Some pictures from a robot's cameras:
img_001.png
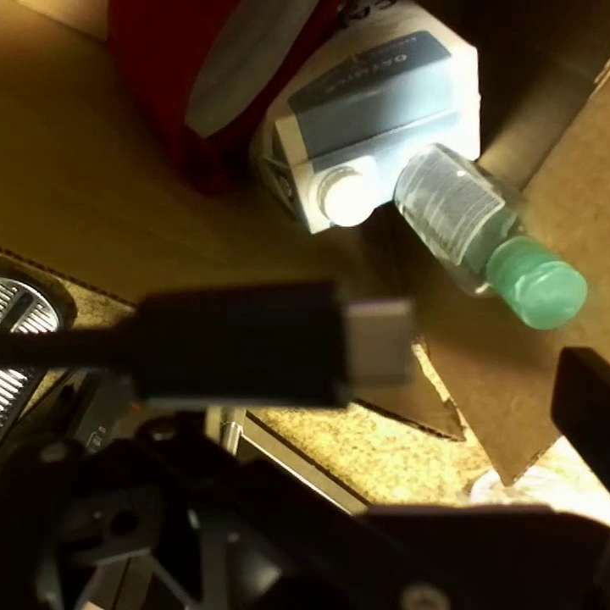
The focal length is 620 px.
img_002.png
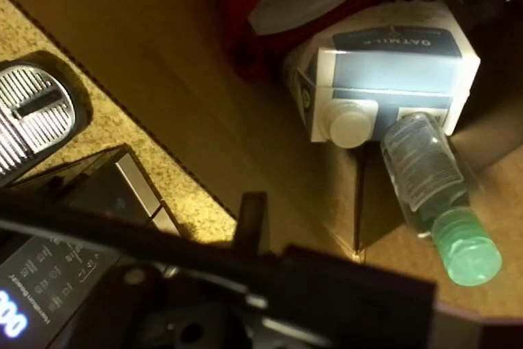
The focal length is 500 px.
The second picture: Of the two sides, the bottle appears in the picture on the right.
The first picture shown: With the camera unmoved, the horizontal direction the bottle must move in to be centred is left.
